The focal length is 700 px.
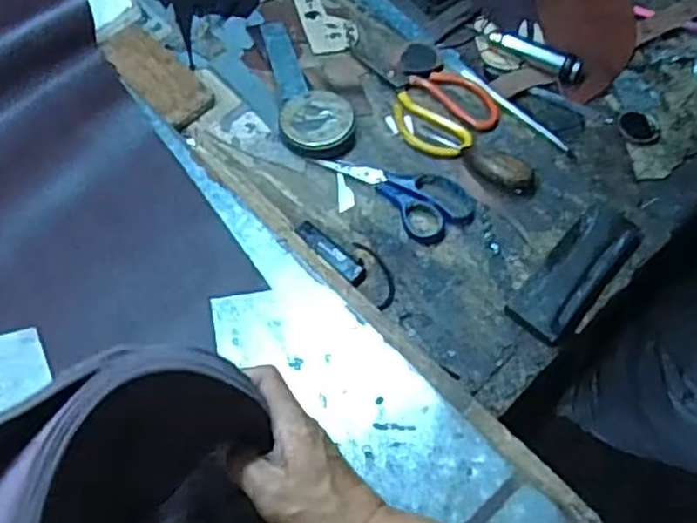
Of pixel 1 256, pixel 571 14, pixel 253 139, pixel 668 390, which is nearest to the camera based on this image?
pixel 1 256

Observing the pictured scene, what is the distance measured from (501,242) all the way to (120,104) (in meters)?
0.406

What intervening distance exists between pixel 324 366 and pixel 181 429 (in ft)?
0.406

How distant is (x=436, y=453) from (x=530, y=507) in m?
0.077

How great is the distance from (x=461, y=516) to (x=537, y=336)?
0.580 feet

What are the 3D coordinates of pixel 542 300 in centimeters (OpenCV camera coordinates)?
(17.1, 3.4, 61.7)

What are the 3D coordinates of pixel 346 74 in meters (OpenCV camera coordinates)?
(-0.002, -0.203, 0.758)

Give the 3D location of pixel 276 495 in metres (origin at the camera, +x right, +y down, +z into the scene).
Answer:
(-0.043, 0.141, 0.421)

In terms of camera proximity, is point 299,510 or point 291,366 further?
point 291,366

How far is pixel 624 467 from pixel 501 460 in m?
1.007

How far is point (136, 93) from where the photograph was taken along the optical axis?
0.717 metres

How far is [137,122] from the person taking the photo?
0.703 meters

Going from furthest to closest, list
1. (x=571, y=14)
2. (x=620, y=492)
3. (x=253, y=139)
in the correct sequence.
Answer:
(x=620, y=492) → (x=571, y=14) → (x=253, y=139)

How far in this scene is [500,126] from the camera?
720 millimetres

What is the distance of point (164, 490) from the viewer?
52.6 centimetres

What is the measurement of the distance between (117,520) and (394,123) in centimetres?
44.9

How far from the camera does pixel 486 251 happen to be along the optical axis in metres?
0.653

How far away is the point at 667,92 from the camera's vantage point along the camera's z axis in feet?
2.498

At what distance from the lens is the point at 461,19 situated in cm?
81.1

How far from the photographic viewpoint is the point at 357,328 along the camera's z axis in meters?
0.591

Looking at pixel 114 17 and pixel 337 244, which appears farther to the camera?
pixel 114 17

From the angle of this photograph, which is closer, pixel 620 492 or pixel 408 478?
pixel 408 478

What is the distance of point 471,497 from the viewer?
513 mm
